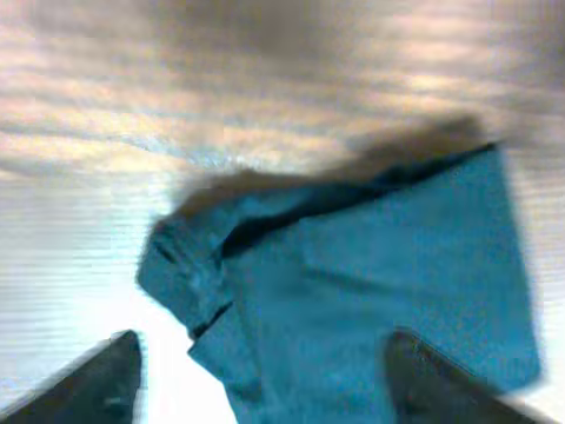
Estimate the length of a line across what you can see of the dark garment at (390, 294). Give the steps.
True span ≈ 19.0 cm
Opposite edges: (191, 334), (522, 268)
Span in pixels = √((522 − 191)² + (334 − 268)²) = 338 px
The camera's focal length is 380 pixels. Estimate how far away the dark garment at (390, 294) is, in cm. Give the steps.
Distance from the camera = focal length × true span / span in pixels = 380 × 19.0 / 338 = 21.4 cm
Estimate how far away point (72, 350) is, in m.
0.21
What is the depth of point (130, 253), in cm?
20.2
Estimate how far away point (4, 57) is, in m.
0.18
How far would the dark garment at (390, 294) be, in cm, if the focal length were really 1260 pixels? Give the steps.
Distance from the camera = focal length × true span / span in pixels = 1260 × 19.0 / 338 = 70.8 cm
